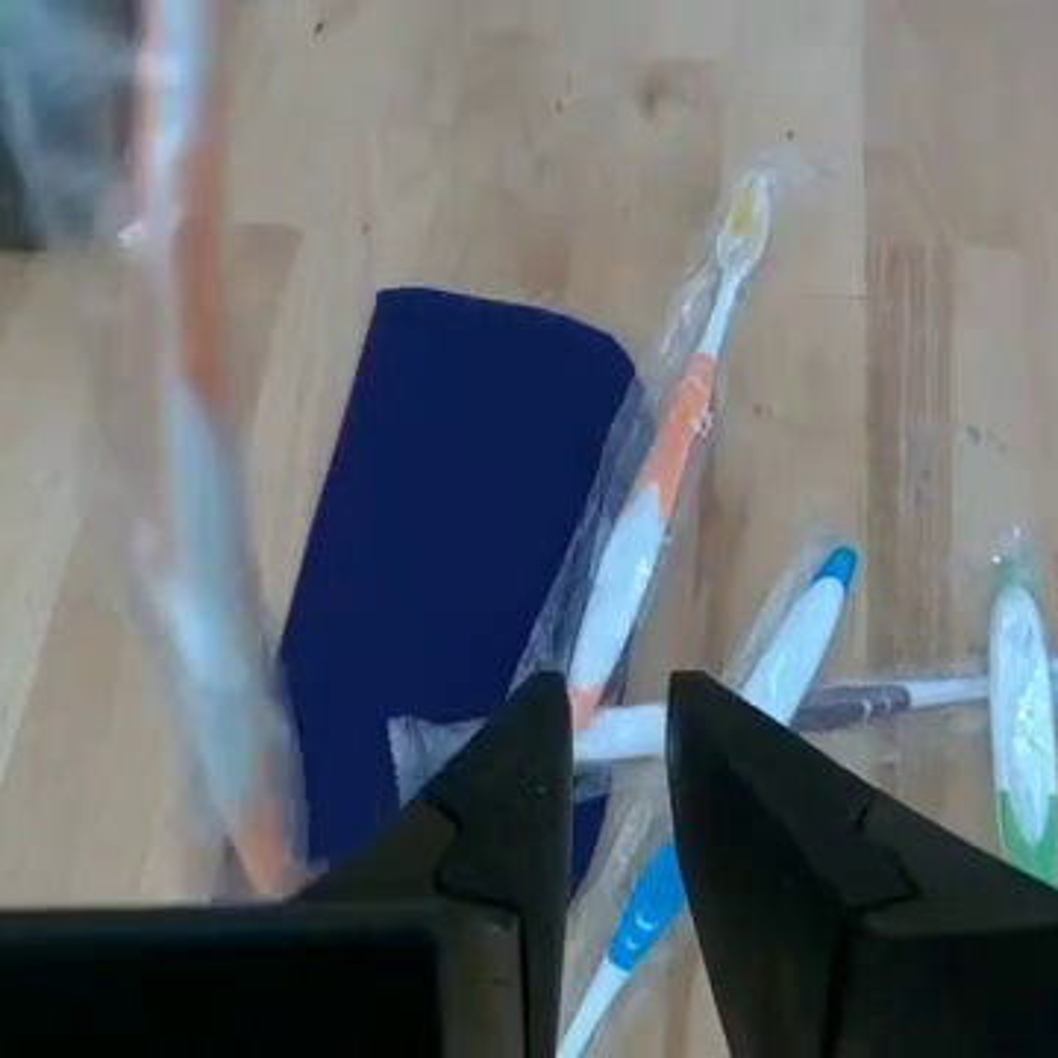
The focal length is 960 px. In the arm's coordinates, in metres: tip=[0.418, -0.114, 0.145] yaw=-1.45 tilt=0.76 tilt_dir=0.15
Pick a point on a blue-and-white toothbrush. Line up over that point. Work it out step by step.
Blue-and-white toothbrush: at (656, 891)
Spot straight below the gripper: (589, 843)
Gap right in the picture: about 0.016 m
Gap up in the picture: about -0.012 m
Picture right, in the arm's axes = (cos(yaw), sin(yaw)) = (cos(-1.45), sin(-1.45)) = (0.121, -0.993)
Picture up, in the arm's axes = (-sin(yaw), cos(yaw)) = (0.993, 0.121)
Move = gap right * picture right + gap up * picture up = 0.016 * (0.121, -0.993) + (-0.012) * (0.993, 0.121) = (-0.010, -0.017) m
Target = tip + move = (0.418, -0.114) + (-0.010, -0.017) = (0.408, -0.131) m
Length of the move = sqrt((-0.010)^2 + (-0.017)^2) = 0.01972 m
Lined up to begin with (within 0.02 m)? 0.01972 < 0.02, so yes
